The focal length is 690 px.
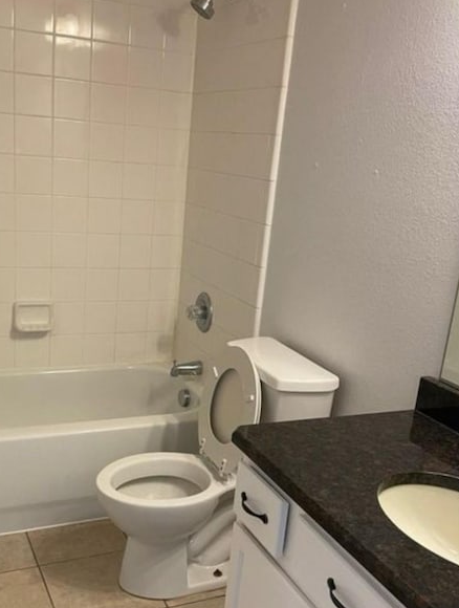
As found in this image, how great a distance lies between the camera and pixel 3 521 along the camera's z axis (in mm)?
2493

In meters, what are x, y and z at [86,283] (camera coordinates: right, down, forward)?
(-0.64, -0.09, 3.10)

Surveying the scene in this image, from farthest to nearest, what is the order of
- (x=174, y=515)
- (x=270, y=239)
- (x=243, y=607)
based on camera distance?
(x=270, y=239) > (x=174, y=515) > (x=243, y=607)

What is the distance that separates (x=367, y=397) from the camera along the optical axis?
200cm

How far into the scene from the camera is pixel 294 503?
137 centimetres

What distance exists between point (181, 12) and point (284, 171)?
41.3 inches

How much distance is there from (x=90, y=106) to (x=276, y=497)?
2.06m

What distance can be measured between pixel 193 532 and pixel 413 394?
0.87 metres

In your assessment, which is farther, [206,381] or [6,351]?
[6,351]

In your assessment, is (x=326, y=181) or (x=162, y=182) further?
(x=162, y=182)

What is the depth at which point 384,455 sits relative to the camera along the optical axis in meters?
1.48

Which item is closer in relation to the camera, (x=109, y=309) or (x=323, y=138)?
(x=323, y=138)

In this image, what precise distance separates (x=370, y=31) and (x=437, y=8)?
0.27 m

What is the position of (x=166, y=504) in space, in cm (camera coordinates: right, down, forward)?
(-19, 61, 207)

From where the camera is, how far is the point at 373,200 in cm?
197

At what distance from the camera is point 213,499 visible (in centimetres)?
215

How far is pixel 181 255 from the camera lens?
127 inches

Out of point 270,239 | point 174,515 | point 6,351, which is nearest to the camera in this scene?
point 174,515

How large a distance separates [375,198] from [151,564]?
1332mm

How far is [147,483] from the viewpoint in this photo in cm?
237

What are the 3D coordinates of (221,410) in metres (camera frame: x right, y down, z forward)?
(-0.03, 0.36, 2.29)

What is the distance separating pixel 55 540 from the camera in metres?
2.50

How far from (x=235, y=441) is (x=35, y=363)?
71.0 inches
